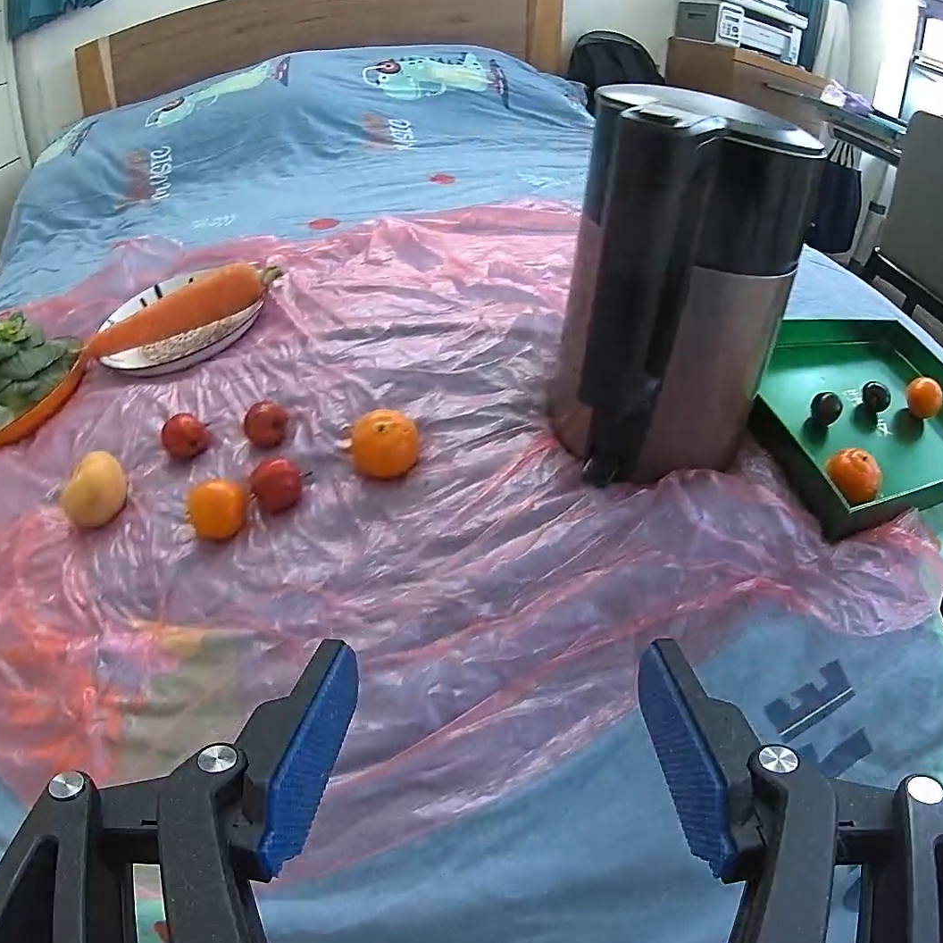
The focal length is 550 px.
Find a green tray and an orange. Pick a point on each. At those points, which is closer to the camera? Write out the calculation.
Green tray: at (934, 459), depth ≈ 37.4 cm
Orange: at (383, 439), depth ≈ 33.1 cm
Comparison: 33.1 < 37.4
Closer to the camera: orange
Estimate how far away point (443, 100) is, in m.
1.03
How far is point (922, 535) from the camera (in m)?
0.32
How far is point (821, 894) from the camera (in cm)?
4.4
